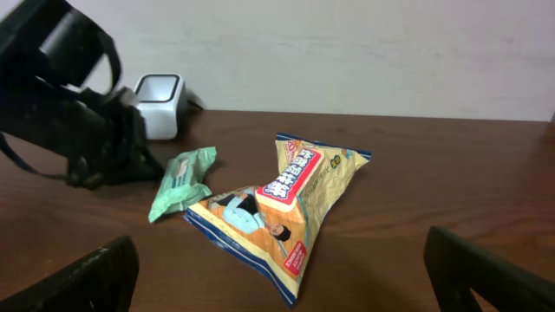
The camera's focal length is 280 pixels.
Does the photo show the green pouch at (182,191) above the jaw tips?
yes
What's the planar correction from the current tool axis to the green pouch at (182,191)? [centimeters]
left 11.1 centimeters and down 10.6 centimeters
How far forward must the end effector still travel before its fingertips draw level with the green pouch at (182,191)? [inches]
8.4 inches
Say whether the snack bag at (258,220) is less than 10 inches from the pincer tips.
yes
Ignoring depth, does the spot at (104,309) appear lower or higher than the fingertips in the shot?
lower
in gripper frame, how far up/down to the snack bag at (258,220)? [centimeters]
down 10.1 centimeters
